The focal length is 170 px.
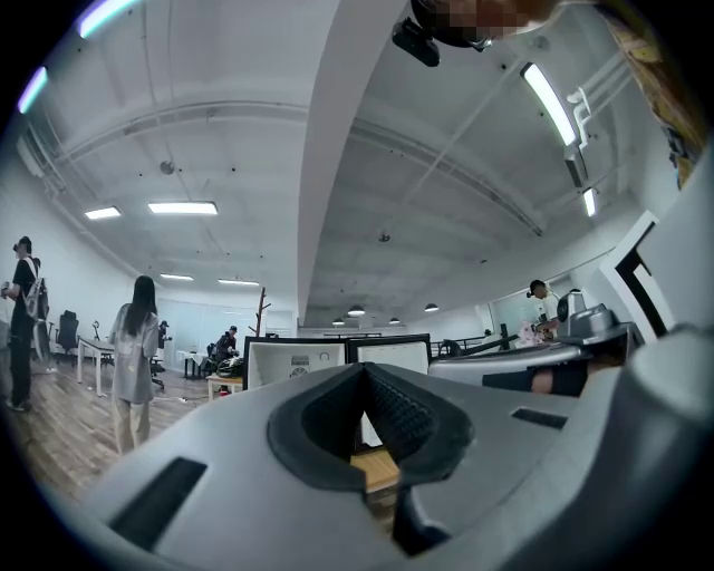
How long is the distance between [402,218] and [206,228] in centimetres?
432.2

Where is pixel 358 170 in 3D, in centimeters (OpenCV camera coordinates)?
(-1.3, -168.2, 219.3)

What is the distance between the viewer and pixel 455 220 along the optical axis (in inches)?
125.61

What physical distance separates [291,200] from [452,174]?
8.687 feet

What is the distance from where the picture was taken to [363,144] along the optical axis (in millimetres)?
1809

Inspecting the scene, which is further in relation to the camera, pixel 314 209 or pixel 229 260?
pixel 229 260

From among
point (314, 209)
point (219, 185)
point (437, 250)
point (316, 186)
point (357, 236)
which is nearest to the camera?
point (316, 186)

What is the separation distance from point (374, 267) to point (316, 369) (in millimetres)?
4416

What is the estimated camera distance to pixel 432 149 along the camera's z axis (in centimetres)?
170.0

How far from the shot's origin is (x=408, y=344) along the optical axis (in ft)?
2.30

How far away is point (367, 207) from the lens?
9.663ft

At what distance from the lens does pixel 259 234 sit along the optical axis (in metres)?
3.49

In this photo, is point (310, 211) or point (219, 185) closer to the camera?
point (310, 211)

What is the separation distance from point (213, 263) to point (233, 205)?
2.98 m

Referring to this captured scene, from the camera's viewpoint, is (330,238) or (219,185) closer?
(219,185)

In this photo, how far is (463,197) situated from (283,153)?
10.012 ft

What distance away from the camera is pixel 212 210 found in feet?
5.48

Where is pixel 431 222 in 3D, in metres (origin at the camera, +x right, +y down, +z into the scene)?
(1.520, -1.321, 3.304)

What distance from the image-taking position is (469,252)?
435.9 centimetres

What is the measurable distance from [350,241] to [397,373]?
3.94 meters

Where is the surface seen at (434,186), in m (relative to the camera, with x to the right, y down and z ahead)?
(1.250, -1.635, 2.447)

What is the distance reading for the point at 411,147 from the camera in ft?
5.54

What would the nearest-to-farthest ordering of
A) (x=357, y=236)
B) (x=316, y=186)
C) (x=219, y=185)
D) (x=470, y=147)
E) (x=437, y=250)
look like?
(x=316, y=186)
(x=470, y=147)
(x=219, y=185)
(x=357, y=236)
(x=437, y=250)
